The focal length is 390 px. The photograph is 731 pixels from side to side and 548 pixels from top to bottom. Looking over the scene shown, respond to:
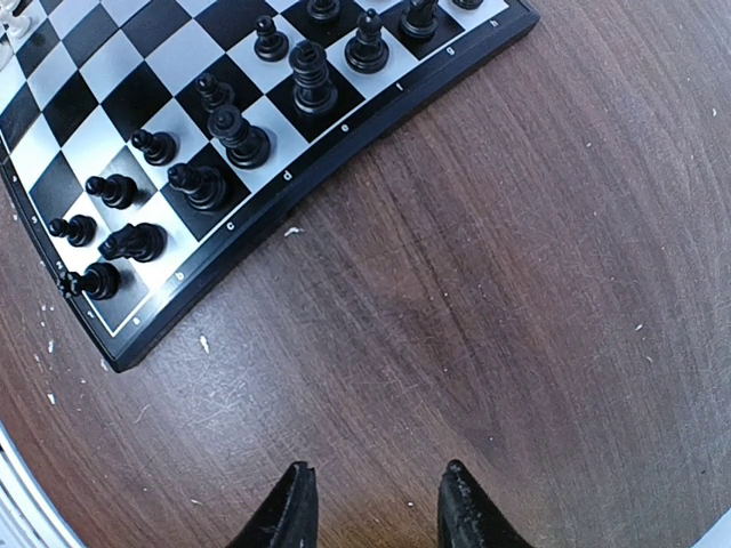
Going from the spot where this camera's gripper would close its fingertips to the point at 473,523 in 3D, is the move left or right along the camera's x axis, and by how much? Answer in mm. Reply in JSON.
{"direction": "right", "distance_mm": 18}

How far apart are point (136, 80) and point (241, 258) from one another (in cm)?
10.5

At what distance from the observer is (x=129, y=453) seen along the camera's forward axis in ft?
0.562

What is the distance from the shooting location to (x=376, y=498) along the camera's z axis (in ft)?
0.589

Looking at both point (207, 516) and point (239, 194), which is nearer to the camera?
point (239, 194)

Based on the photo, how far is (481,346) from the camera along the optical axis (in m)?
0.180

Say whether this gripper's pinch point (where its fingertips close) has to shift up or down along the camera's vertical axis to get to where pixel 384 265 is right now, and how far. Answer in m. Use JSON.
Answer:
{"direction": "up", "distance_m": 0.057}

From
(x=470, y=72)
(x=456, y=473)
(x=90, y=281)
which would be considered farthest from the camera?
(x=470, y=72)

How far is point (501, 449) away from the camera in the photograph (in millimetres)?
182

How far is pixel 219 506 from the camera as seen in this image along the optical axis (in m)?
0.175

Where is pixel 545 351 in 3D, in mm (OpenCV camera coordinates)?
(89, 41, 182)

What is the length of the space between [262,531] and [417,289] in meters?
0.131

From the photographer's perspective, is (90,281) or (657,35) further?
(657,35)

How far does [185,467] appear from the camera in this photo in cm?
17.3

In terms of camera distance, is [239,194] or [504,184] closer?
[239,194]

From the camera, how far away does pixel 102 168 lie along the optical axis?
15.0cm

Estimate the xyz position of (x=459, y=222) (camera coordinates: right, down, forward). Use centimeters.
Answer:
(4.1, -2.3, 17.7)

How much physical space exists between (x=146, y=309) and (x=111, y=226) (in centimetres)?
4.3

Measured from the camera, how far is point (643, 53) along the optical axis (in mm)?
181

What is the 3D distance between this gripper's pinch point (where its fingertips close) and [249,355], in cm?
10.2

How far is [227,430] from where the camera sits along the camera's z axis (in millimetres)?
174

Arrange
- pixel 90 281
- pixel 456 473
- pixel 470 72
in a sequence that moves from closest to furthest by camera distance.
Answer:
pixel 456 473 → pixel 90 281 → pixel 470 72

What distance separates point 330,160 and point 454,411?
0.131 m

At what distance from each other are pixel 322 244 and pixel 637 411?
20.9cm

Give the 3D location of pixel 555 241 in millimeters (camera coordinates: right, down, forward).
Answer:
(93, -15, 180)

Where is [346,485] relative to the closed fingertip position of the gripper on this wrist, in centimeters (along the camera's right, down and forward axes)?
(-1.4, 5.6, 8.6)

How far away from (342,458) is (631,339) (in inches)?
6.76
